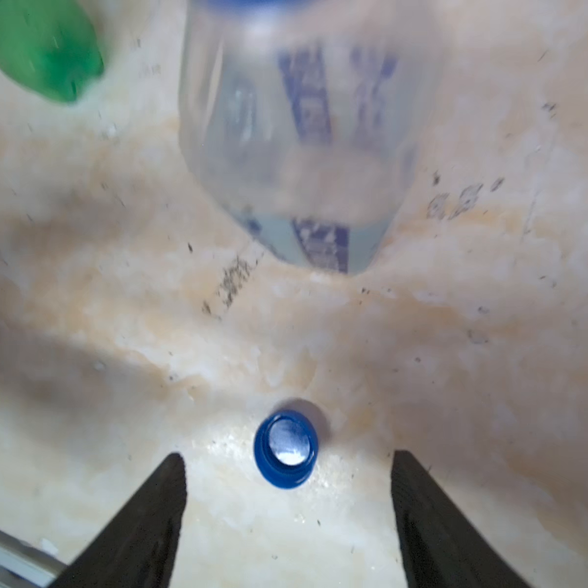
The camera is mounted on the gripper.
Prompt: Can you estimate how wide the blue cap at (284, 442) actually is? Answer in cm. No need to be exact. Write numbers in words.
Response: Three centimetres.

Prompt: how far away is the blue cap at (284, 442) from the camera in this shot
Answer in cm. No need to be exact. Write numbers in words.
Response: Seventeen centimetres.

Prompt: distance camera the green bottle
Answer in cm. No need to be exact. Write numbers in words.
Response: Eighteen centimetres.

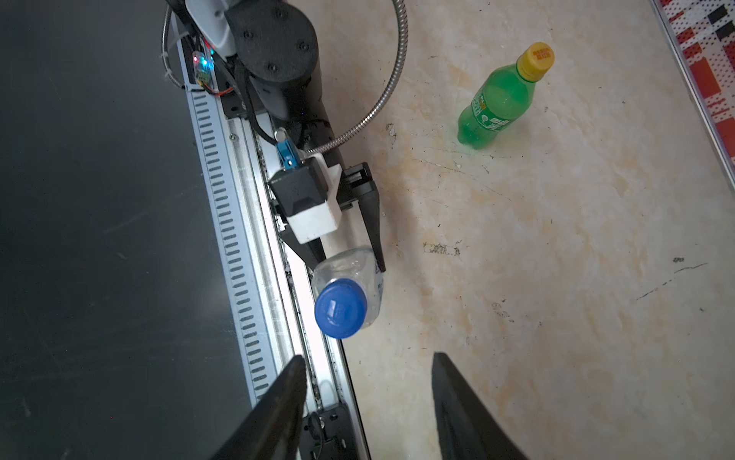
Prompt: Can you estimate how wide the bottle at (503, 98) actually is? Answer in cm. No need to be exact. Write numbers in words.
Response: Six centimetres.

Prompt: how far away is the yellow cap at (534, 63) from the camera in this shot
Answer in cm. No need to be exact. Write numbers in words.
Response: Twenty-seven centimetres.

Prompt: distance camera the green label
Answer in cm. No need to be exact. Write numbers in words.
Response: Thirty-four centimetres.

